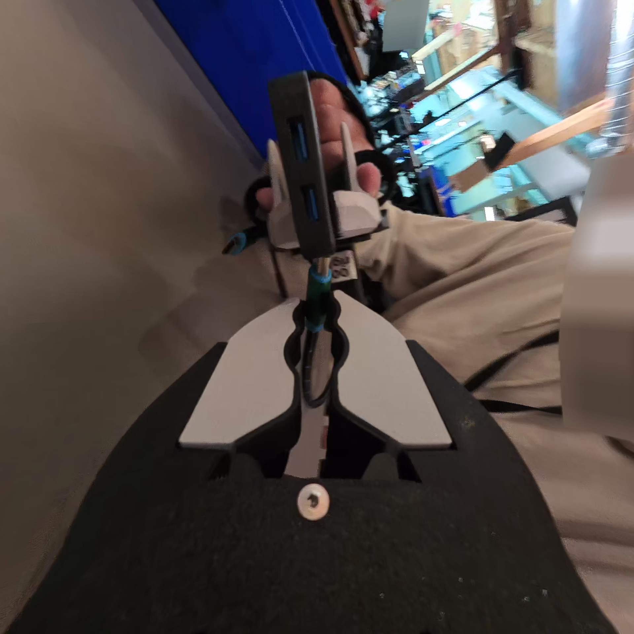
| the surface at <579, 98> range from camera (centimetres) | 313.3 |
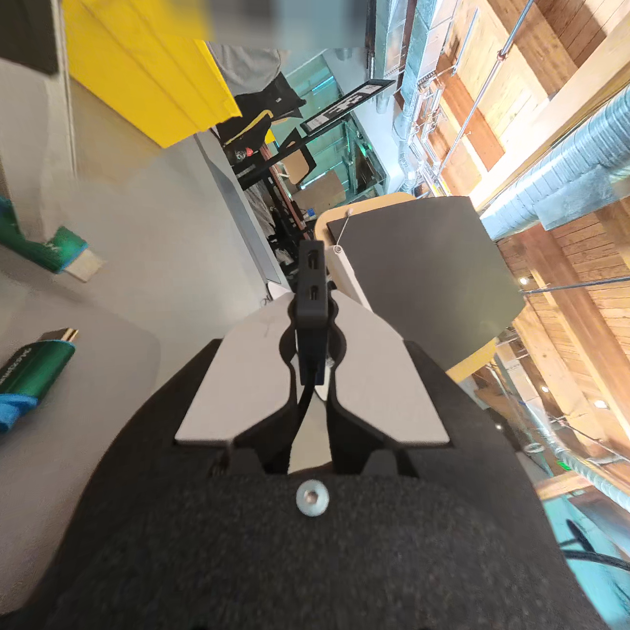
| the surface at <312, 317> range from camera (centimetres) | 10.7 |
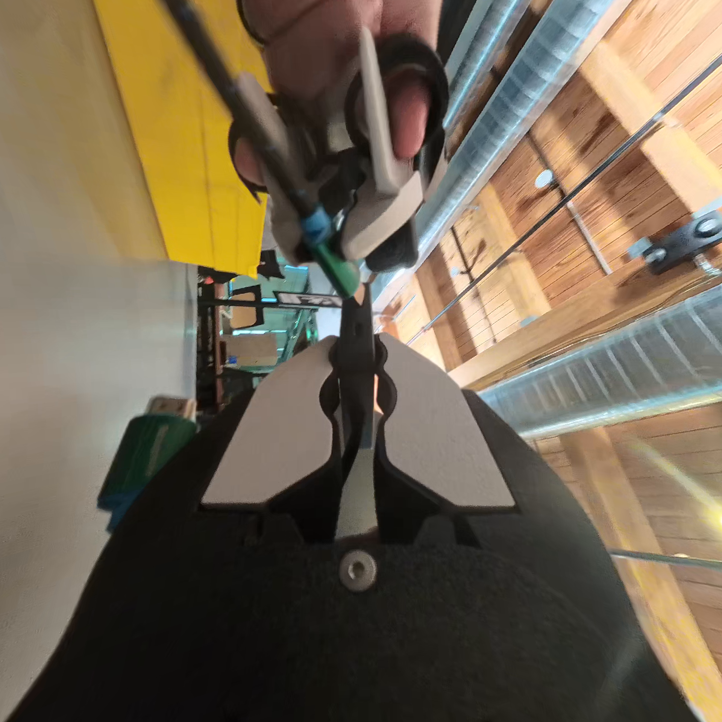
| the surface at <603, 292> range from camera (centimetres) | 189.5 |
